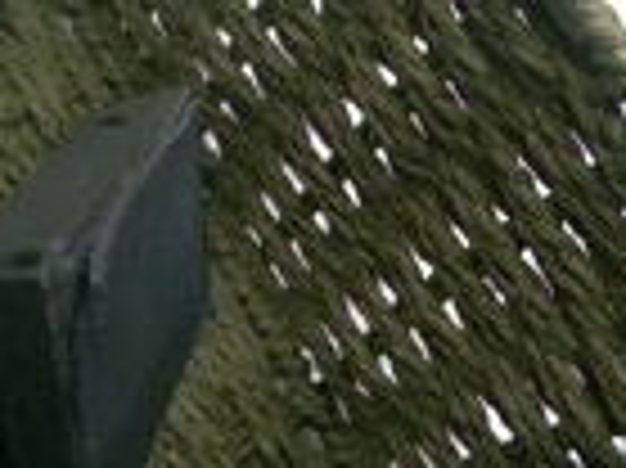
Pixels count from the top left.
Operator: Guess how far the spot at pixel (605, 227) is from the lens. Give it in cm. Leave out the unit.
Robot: 12.8
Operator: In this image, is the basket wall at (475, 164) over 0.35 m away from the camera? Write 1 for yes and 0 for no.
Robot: 0
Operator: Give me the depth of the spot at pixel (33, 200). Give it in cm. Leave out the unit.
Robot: 7.9
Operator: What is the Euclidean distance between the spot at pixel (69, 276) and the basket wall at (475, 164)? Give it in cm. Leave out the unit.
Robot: 8.3
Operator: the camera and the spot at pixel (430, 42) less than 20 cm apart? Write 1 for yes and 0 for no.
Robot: 1
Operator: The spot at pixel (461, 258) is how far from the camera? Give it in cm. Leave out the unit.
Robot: 15.3
